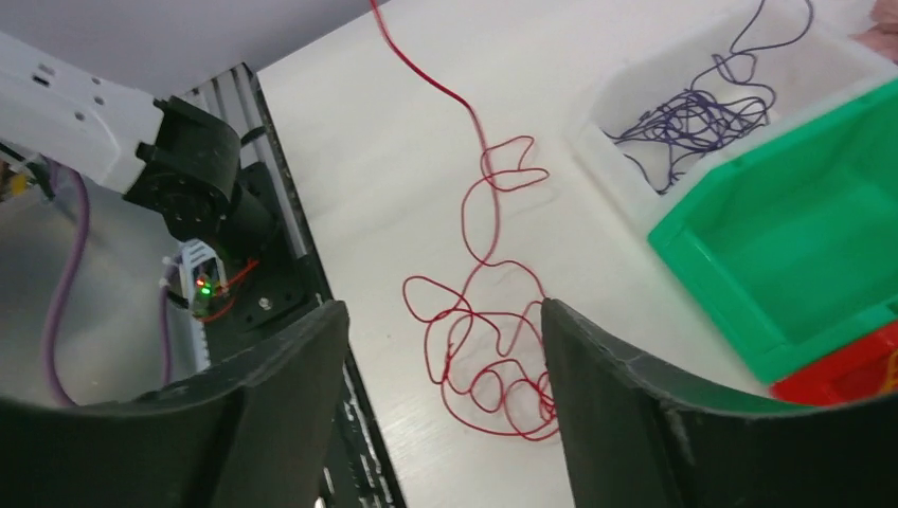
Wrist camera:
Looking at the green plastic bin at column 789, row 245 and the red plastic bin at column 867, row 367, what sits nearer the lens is the red plastic bin.
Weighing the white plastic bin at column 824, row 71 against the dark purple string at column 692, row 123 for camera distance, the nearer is the white plastic bin.
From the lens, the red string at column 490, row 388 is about thirteen inches away.
